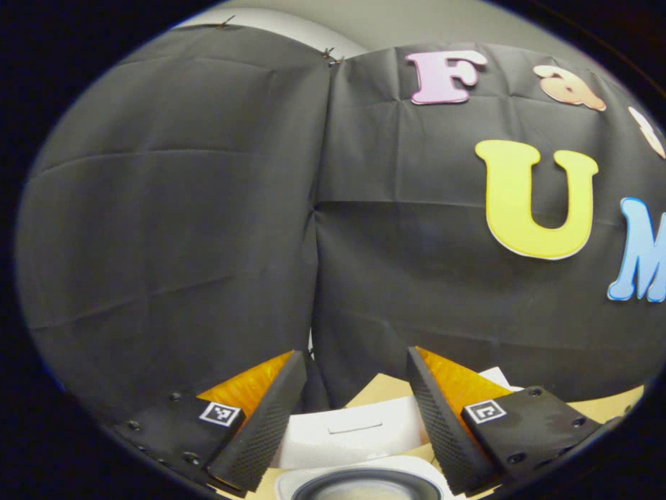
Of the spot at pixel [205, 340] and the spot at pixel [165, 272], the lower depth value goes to the spot at pixel [165, 272].
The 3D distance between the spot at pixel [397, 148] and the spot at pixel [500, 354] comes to 756mm.
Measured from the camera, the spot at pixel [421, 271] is 582mm away.
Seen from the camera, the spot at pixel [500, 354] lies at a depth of 462mm.
